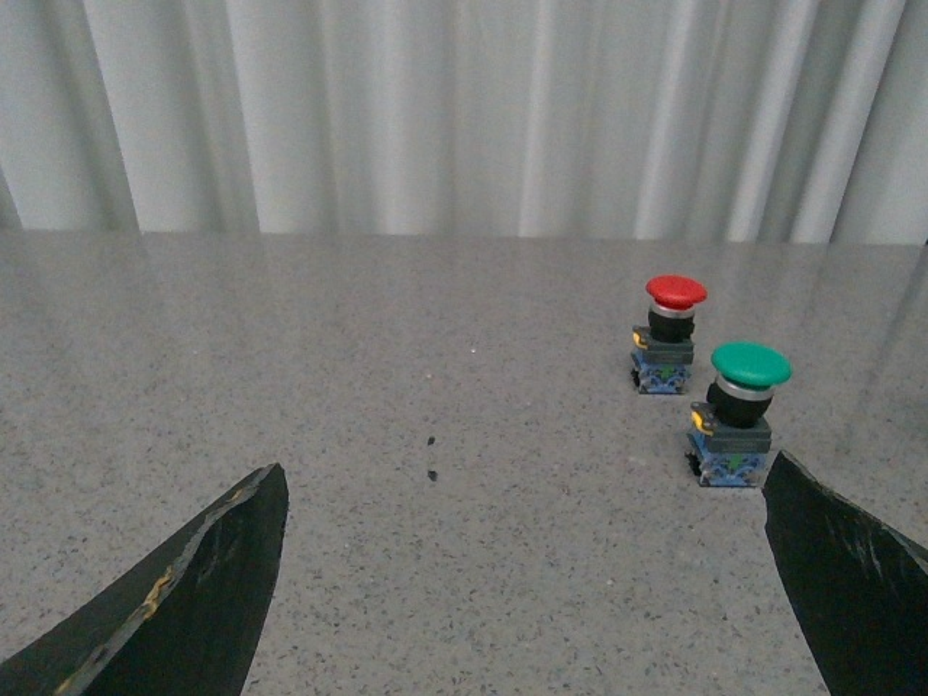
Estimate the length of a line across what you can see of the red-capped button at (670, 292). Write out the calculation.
Physical size: about 3.5 cm
Edges: (650, 292), (706, 292)
Apparent size = 706 - 650 = 56 px
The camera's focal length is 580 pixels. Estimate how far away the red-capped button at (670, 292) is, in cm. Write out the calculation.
Depth = focal length * physical size / apparent size = 580 * 3.5 / 56 = 36.2 cm
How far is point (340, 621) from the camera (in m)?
0.245
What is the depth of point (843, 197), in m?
0.684
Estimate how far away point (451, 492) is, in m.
0.313
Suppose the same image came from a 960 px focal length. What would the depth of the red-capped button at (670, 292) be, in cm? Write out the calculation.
Depth = focal length * physical size / apparent size = 960 * 3.5 / 56 = 60.0 cm
